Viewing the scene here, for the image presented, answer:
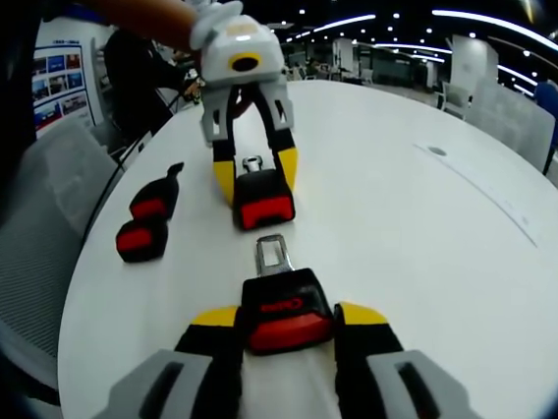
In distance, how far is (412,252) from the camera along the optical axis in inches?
5.75

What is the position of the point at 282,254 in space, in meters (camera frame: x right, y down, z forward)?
(0.003, 0.034, 0.155)

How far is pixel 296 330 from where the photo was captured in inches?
3.61

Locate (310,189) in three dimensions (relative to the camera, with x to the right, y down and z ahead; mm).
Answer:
(35, -22, 227)

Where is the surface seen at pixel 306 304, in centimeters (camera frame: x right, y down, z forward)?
(1.5, 5.0, 10.1)

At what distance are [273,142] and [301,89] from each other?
0.971 meters

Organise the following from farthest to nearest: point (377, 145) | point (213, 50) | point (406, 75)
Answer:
point (406, 75) > point (377, 145) > point (213, 50)

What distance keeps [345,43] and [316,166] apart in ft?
21.944

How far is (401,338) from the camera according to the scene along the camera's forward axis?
0.095 meters

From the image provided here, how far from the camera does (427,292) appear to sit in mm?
115

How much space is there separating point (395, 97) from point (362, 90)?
7.76 inches

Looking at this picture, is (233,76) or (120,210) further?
(120,210)

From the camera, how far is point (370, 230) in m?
0.171

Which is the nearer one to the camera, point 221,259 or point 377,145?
point 221,259

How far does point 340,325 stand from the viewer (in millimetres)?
84

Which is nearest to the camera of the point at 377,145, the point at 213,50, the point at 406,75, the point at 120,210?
the point at 213,50

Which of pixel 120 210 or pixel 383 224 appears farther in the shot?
pixel 120 210

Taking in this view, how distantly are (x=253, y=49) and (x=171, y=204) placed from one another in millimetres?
176

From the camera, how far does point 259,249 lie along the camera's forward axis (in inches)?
6.28

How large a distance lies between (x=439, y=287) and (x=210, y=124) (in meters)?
0.251

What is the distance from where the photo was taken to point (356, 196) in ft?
0.692

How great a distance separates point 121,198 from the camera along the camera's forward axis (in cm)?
26.8

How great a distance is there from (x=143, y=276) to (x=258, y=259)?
0.357 feet
